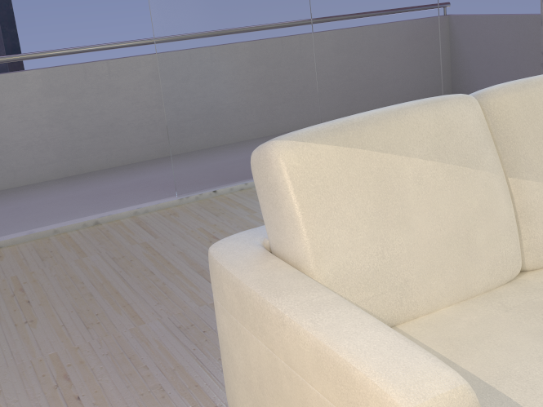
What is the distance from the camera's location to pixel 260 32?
13.9ft

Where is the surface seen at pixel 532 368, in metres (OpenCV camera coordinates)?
(0.53, 0.33, 1.44)

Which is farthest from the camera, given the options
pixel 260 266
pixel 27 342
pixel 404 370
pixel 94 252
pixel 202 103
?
pixel 202 103

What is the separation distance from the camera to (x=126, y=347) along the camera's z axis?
8.53ft

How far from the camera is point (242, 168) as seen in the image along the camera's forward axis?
437 cm

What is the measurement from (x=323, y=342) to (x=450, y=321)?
0.51 meters

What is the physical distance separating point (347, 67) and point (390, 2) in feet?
1.73

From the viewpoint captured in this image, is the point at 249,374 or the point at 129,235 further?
the point at 129,235

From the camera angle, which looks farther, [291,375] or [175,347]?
[175,347]

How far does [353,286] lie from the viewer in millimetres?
1637

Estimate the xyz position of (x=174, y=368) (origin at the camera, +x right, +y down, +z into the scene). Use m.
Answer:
(-0.31, 0.53, 2.42)

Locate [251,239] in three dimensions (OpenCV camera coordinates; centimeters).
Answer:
(-5, 9, 181)

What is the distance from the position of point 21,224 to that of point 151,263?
3.53 ft

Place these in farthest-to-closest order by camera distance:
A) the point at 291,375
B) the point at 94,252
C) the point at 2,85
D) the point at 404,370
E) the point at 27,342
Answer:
1. the point at 2,85
2. the point at 94,252
3. the point at 27,342
4. the point at 291,375
5. the point at 404,370

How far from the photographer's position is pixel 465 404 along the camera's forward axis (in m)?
1.10

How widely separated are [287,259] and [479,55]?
382 cm

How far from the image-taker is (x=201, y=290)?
2.99 meters

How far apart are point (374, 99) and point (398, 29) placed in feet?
1.59

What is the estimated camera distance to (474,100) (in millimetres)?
1884

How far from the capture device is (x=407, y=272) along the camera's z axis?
1.69m

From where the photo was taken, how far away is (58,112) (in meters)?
4.89

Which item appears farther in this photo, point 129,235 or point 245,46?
point 245,46

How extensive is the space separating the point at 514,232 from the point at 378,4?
302cm
